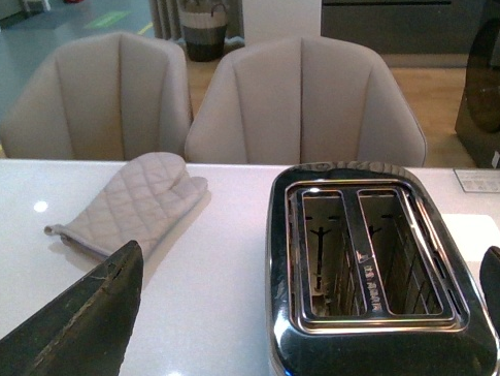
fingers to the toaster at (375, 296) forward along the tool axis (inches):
5.1
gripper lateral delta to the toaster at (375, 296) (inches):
right by 2.4
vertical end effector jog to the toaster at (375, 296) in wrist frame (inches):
down by 6.2
